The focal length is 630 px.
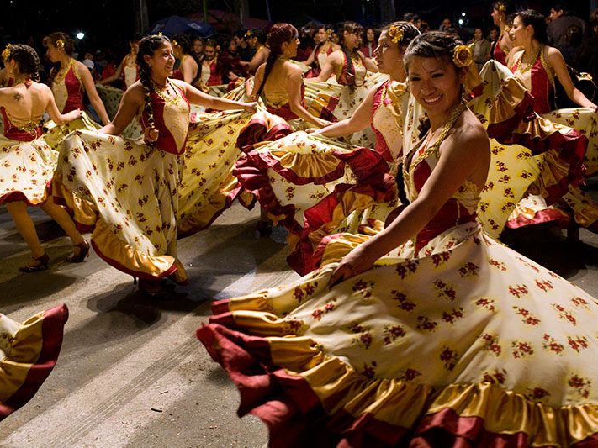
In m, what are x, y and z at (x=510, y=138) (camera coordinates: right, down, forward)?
(1.28, -0.52, 3.78)

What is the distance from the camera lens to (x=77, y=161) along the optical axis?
4236mm

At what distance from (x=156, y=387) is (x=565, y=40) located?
20.9ft

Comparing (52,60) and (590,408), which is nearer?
(590,408)

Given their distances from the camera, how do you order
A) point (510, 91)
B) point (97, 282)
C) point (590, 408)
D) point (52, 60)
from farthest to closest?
point (52, 60) > point (97, 282) > point (510, 91) > point (590, 408)

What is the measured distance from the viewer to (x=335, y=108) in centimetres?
789

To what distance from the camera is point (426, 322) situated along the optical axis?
2089 millimetres

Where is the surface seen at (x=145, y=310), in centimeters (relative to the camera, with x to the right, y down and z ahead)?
(-107, 60, 443)

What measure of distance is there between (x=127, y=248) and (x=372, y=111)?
188cm

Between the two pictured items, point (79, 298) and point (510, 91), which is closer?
point (510, 91)

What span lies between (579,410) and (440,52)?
4.25ft

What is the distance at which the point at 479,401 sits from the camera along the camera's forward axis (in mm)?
1946

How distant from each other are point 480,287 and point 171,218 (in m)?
2.99

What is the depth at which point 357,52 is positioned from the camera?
8.43 metres

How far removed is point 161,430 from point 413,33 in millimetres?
2385

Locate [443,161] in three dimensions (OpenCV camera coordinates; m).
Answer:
(0.51, -0.22, 2.22)

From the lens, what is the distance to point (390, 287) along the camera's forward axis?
7.02 ft

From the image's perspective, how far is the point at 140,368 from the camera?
3.63 m

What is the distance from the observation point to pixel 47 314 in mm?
2637

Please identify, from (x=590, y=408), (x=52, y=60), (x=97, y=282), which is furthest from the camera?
(x=52, y=60)

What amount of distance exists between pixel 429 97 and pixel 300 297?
880 mm

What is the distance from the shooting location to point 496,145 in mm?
4245

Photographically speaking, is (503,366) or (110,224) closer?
(503,366)
